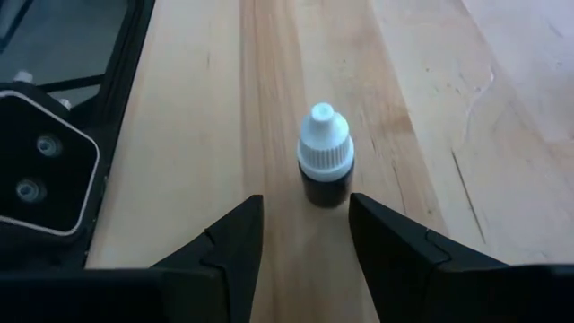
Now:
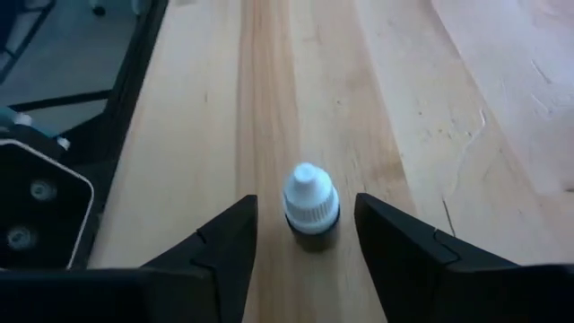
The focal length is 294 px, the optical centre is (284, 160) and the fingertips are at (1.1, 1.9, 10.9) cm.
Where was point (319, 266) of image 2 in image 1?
[331, 219]
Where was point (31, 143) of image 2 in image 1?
[34, 98]
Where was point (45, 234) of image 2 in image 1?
[53, 189]
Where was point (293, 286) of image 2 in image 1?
[306, 240]
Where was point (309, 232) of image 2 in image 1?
[323, 179]
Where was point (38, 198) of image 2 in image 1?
[44, 154]
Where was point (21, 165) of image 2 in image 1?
[24, 119]
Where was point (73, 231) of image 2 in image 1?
[81, 189]
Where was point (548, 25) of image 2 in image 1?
out of view
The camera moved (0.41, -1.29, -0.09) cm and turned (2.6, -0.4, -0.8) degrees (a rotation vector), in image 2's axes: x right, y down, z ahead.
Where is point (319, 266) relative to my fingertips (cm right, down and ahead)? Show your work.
In image 1: (331, 219)
Lens distortion: small
Without the rotation = (331, 219) rotated by (-2.6, 0.4, 0.8) degrees = (333, 234)
Disparity in y = 234 - 266 = -32 px
Pixels from centre = 234 - 160 = 74 px
Depth = (focal length * move down - pixels from centre * move ahead) / disparity = (294 * (-1.29) - 74 * (-0.09)) / (-32) = (-379.26 - (-6.66)) / (-32) = -372.6 / (-32) = 11.6 cm
Right of the camera = (x - centre x) * depth / focal length = (319 - 284) * 11.6 / 294 = 1.4 cm
Down from the camera = (y - centre y) * depth / focal length = (266 - 160) * 11.6 / 294 = 4.2 cm
Offset = (right, down, depth) - fingertips = (1.4, 4.2, 11.6) - (1.1, 1.9, 10.9) = (0.3, 2.3, 0.7) cm
Between the fingers? no
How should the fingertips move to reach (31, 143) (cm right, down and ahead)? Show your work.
In image 1: (34, 98)
Lens distortion: small
Without the rotation = (34, 98) rotated by (-2.6, 0.4, 0.8) degrees = (40, 109)
Disparity in y = 109 - 143 = -34 px
Pixels from centre = 109 - 160 = -51 px
Depth = (focal length * move down - pixels from centre * move ahead) / disparity = (294 * (-1.29) - (-51) * (-0.09)) / (-34) = (-379.26 - 4.59) / (-34) = -383.85 / (-34) = 11.3 cm
Right of the camera ≈ -9.9 cm
Down from the camera ≈ -0.7 cm
Offset = (right, down, depth) - fingertips = (-9.9, -0.7, 11.3) - (1.1, 1.9, 10.9) = (-11.0, -2.6, 0.4) cm
Between the fingers? no
